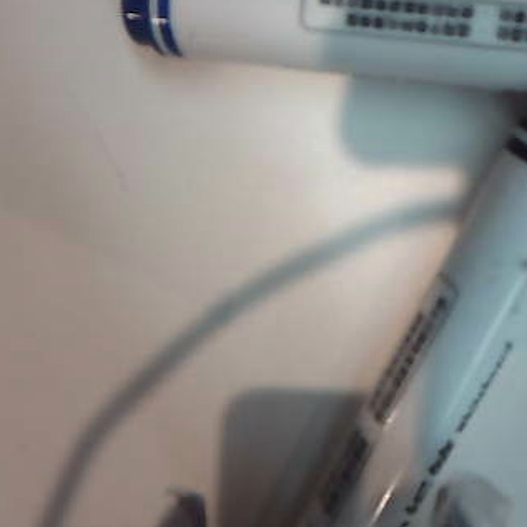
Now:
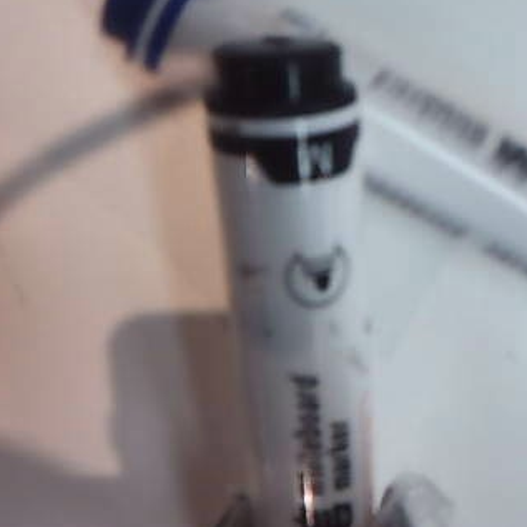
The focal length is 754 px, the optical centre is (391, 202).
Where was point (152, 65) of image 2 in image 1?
moved
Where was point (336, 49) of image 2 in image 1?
moved
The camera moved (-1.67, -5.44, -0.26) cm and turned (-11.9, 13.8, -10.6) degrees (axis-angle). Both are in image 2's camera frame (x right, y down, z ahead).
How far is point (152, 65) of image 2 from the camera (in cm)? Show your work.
In image 1: it moved, so can't triangulate
Estimated depth ≈ 9.5 cm
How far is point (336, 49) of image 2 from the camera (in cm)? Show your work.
In image 1: it moved, so can't triangulate
Estimated depth ≈ 7.5 cm
